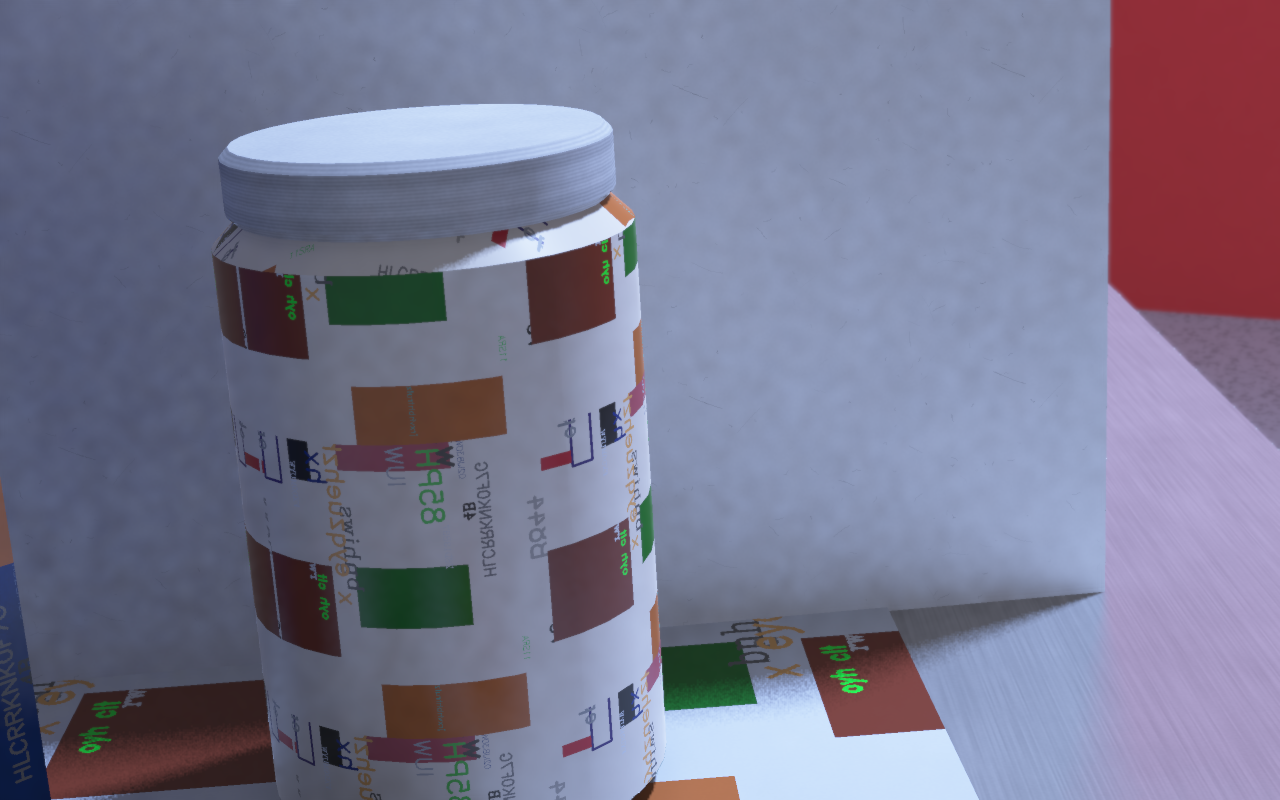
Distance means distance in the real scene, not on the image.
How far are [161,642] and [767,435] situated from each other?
0.537ft

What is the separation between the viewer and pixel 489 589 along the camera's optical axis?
376 millimetres

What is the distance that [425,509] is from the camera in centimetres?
37.0

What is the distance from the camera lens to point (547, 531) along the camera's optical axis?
1.240 ft

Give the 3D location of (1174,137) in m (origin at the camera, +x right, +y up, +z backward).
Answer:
(0.899, 0.442, -3.278)

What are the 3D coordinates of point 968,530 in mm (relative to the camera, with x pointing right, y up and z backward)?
(86, -34, -509)

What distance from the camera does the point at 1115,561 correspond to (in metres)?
0.538

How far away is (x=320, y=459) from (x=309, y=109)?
0.407ft

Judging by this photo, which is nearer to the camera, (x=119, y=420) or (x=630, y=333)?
(x=630, y=333)

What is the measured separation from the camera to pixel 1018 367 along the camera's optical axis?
0.498 meters

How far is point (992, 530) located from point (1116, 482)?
106 millimetres

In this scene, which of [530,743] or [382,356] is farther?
[530,743]

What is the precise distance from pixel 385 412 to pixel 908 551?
19.0cm

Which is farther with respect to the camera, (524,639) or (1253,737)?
(1253,737)

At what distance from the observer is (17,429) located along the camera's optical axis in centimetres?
47.9

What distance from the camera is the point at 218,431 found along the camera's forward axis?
48.4 centimetres

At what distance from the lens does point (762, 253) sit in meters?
0.484

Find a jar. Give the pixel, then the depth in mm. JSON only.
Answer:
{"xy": [444, 454], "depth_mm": 367}
